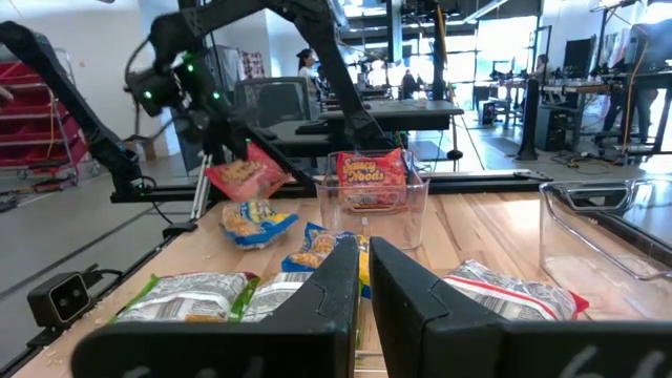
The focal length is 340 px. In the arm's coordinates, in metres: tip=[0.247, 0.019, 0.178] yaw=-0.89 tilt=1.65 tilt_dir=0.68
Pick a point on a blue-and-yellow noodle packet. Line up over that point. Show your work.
Blue-and-yellow noodle packet: pixel (320, 237)
Going straight down, the gripper lands: below the image
Gap right in the image ~ -0.034 m
Gap up in the image ~ 0.333 m
Image right, in the arm's axes = (cos(yaw), sin(yaw)) = (cos(-0.89), sin(-0.89)) = (0.629, -0.777)
Image up, in the arm's axes = (-sin(yaw), cos(yaw)) = (0.777, 0.629)
Move = gap right * image right + gap up * image up = -0.034 * (0.629, -0.777) + 0.333 * (0.777, 0.629) = (0.237, 0.236) m
New position = tip + move = (0.247, 0.019) + (0.237, 0.236) = (0.484, 0.255) m
Length of the move = sqrt(0.237**2 + 0.236**2) = 0.334 m
Lined up before moving (within 0.02 m)? 0.334 >= 0.02, so no
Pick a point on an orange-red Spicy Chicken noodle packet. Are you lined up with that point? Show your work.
Orange-red Spicy Chicken noodle packet: pixel (374, 174)
Going straight down, the gripper lands: below the image
Gap right in the image ~ 0.050 m
Gap up in the image ~ 0.422 m
Image right, in the arm's axes = (cos(yaw), sin(yaw)) = (cos(-0.89), sin(-0.89)) = (0.629, -0.777)
Image up, in the arm's axes = (-sin(yaw), cos(yaw)) = (0.777, 0.629)
Move = gap right * image right + gap up * image up = 0.050 * (0.629, -0.777) + 0.422 * (0.777, 0.629) = (0.359, 0.227) m
New position = tip + move = (0.247, 0.019) + (0.359, 0.227) = (0.606, 0.246) m
Length of the move = sqrt(0.359**2 + 0.227**2) = 0.425 m
Lined up (within 0.02 m)? 0.425 >= 0.02, so no
